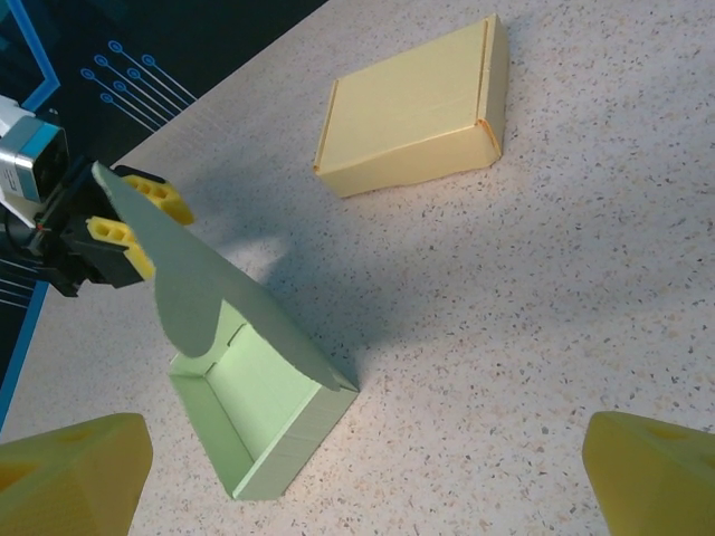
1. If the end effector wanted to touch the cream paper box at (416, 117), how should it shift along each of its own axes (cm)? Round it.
right 4 cm / up 3 cm / forward 27 cm
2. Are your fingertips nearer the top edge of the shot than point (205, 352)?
no
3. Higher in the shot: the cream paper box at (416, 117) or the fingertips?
the cream paper box at (416, 117)
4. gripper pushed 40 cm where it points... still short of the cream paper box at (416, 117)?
no
